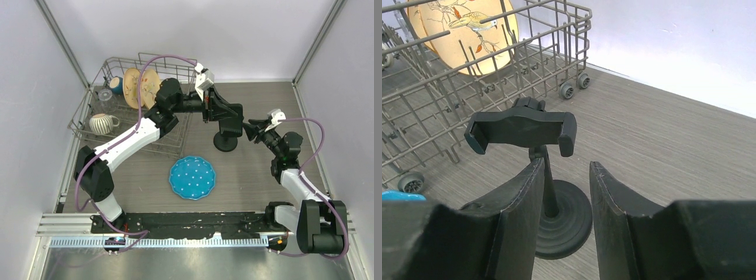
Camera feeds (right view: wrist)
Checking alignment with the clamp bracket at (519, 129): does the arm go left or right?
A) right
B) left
B) left
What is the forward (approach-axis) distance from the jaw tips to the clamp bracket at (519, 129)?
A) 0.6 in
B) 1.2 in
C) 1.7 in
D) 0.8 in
B) 1.2 in
